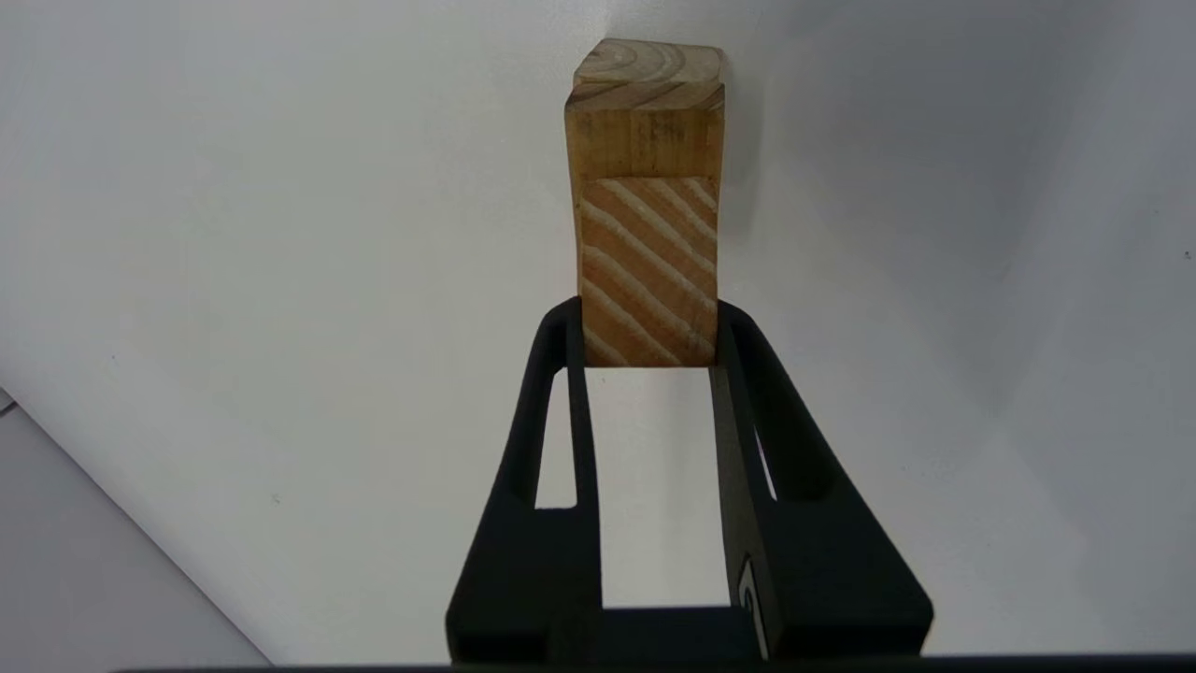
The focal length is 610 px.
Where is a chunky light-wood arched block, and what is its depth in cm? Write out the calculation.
Location: (647, 233)
Opposite edges: (573, 202), (718, 205)
Apparent span = sqrt((718 - 573)^2 + (205 - 202)^2) = 145 px
Real span: about 2.4 cm
Distance = focal length * real span / apparent span = 610 * 2.4 / 145 = 10.1 cm
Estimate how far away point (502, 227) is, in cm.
18.2
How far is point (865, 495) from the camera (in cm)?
21.8
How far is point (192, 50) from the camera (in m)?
0.169
